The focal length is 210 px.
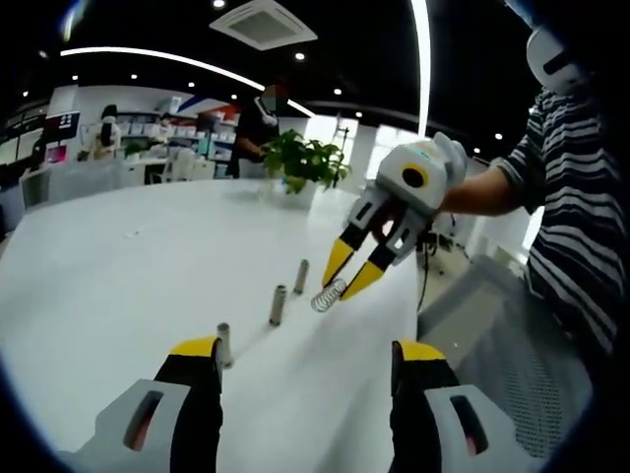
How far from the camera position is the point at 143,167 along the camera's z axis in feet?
5.95

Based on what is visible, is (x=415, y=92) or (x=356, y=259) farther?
(x=415, y=92)

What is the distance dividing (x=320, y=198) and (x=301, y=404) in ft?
3.82

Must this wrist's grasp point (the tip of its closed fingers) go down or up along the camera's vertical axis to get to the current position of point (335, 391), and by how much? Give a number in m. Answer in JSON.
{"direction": "down", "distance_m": 0.092}

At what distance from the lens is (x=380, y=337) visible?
26.3cm

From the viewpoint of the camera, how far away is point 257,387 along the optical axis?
0.530 ft

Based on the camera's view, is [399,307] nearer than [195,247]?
Yes

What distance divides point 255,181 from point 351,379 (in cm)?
140.5

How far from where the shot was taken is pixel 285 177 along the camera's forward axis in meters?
0.80

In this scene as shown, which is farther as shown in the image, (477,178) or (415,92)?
(415,92)

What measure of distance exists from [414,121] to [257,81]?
3619mm

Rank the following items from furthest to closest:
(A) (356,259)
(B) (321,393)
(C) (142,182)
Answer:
(C) (142,182), (A) (356,259), (B) (321,393)

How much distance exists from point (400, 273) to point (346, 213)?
0.57 m

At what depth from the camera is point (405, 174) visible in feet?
0.59

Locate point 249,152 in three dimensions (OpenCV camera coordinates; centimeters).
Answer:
(-44.8, -65.7, 134.4)

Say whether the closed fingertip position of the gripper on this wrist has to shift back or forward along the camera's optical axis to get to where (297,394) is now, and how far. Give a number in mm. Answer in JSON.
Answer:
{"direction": "forward", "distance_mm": 49}

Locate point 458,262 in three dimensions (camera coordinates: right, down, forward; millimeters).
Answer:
(2783, 350, 3269)

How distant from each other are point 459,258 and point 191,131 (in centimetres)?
648.1

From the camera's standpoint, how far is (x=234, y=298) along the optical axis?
27.7 cm

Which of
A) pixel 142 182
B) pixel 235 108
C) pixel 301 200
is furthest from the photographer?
pixel 235 108

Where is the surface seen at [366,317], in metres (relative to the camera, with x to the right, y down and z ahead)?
(0.084, 0.114, 0.301)

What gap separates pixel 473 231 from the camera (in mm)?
3763

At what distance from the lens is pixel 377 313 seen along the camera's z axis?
31.5 centimetres

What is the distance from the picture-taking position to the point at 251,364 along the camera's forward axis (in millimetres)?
186

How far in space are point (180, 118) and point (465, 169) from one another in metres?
5.36

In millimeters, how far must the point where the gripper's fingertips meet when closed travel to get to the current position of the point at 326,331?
155

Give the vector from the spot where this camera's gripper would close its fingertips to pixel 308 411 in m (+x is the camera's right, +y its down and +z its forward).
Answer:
(-0.007, 0.097, 0.033)
